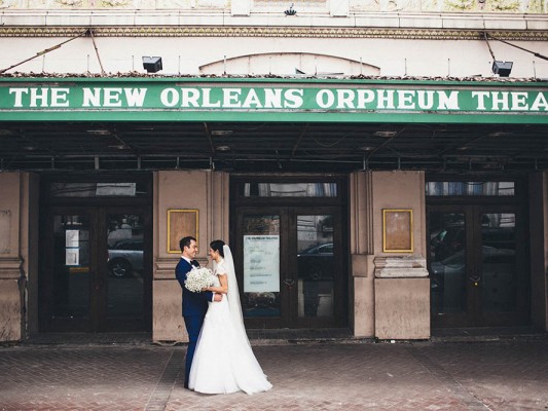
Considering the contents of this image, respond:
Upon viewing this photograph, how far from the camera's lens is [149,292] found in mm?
11385

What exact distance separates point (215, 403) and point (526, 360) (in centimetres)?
523

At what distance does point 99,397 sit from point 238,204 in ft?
15.9

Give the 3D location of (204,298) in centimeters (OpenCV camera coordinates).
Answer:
(-93, 124, 791)

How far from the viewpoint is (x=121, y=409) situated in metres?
7.15

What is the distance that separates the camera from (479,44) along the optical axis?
11389 millimetres

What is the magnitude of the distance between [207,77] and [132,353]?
5.34 m

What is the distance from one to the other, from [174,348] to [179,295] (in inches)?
36.8

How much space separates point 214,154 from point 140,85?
345 cm

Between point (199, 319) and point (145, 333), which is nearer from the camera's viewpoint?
point (199, 319)

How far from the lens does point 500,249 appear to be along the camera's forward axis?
1189 centimetres

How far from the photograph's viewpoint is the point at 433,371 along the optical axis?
8.87 metres

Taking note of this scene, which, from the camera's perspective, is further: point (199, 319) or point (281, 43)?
point (281, 43)

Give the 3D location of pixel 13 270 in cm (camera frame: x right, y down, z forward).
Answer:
(-465, 117, 1065)

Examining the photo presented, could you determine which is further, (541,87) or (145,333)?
(145,333)

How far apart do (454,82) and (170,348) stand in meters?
6.57

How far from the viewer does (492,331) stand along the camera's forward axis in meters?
11.4

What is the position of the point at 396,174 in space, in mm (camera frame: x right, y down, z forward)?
(2279, -584, 11061)

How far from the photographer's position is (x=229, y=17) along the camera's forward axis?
11215 millimetres

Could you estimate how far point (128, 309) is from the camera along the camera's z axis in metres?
11.4

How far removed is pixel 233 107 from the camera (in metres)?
6.81
